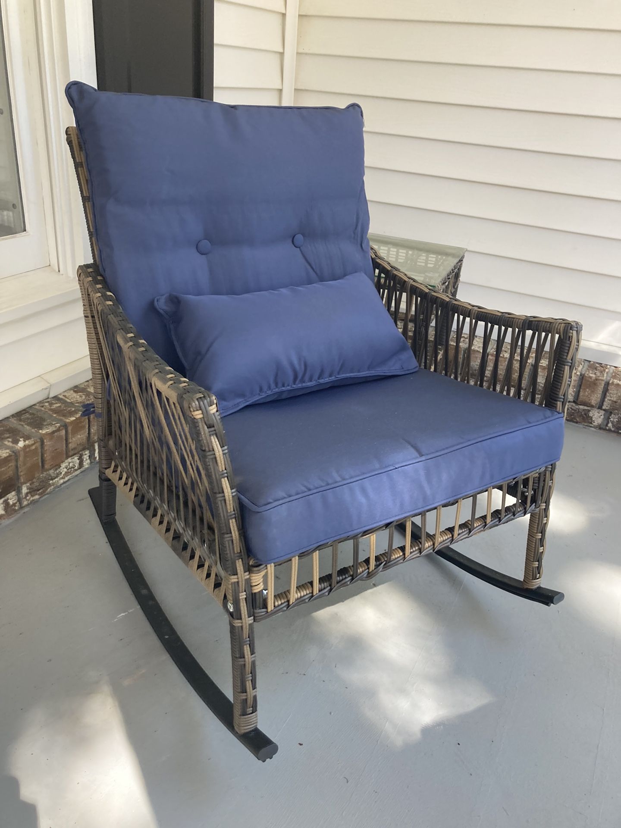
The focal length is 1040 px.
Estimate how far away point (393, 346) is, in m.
1.99
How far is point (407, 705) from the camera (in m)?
1.76
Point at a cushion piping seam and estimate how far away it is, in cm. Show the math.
Pixel: (387, 468)
Endpoints: (248, 506), (560, 416)
Size in pixels = √((560 − 248)² + (506 − 416)²) = 325 px
Real size ≈ 47.6 cm
Distance = focal length × real size / size in pixels = 1040 × 47.6 / 325 = 152.3 cm
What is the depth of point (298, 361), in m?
1.85
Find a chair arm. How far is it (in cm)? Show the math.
Pixel: (162, 438)
Endpoints: (78, 269), (239, 579)
Size in pixels = √((239 − 78)² + (579 − 269)²) = 349 px
Real size ≈ 56.5 cm
Distance = focal length × real size / size in pixels = 1040 × 56.5 / 349 = 168.4 cm
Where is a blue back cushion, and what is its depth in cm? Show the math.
Pixel: (220, 198)
Endpoints: (91, 193), (364, 203)
Size in pixels = √((364 − 91)² + (203 − 193)²) = 273 px
Real size ≈ 51.5 cm
Distance = focal length × real size / size in pixels = 1040 × 51.5 / 273 = 196.2 cm
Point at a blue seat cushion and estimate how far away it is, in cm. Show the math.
Pixel: (377, 456)
Endpoints: (238, 486), (560, 416)
Size in pixels = √((560 − 238)² + (486 − 416)²) = 330 px
Real size ≈ 53.8 cm
Distance = focal length × real size / size in pixels = 1040 × 53.8 / 330 = 169.6 cm
